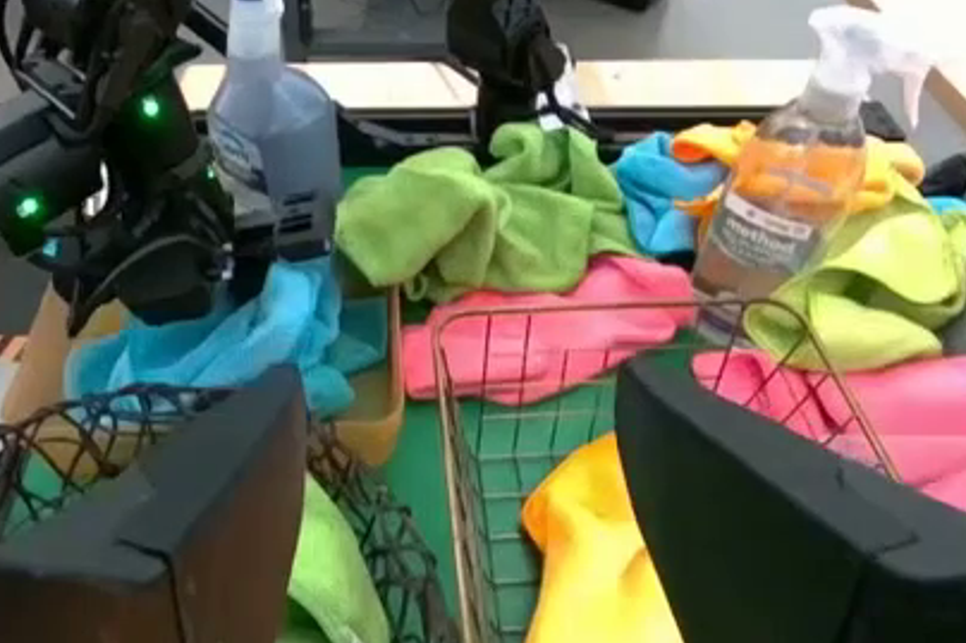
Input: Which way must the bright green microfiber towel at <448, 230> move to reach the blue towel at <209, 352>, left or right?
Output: Left
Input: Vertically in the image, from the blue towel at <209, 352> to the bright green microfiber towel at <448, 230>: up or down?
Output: Up
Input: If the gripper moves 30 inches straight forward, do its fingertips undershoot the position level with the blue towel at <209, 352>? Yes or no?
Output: No
